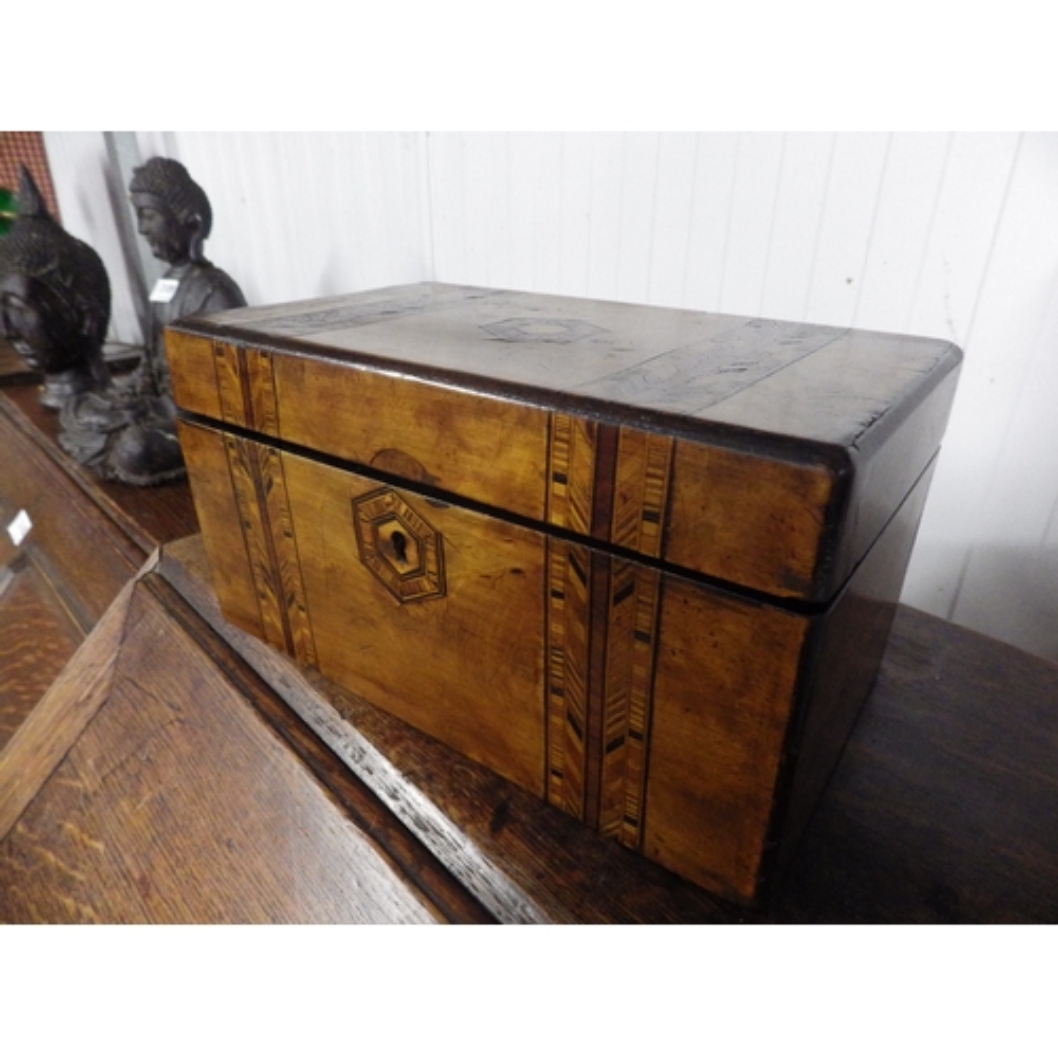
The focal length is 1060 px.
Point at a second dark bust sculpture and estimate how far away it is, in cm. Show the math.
Pixel: (178, 295)
Edges: (123, 481), (187, 172)
Apparent span = sqrt((187 - 123)^2 + (481 - 172)^2) = 316 px
Physical span ≈ 23.1 cm
Distance from the camera = focal length * physical span / apparent span = 1060 * 23.1 / 316 = 77.5 cm
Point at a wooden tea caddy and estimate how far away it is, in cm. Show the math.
Pixel: (574, 538)
Edges: (180, 417), (885, 633)
Apparent span = sqrt((885 - 180)^2 + (633 - 417)^2) = 737 px
Physical span ≈ 24.1 cm
Distance from the camera = focal length * physical span / apparent span = 1060 * 24.1 / 737 = 34.7 cm
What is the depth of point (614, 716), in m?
0.343
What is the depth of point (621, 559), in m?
0.318
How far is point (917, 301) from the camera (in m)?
0.485
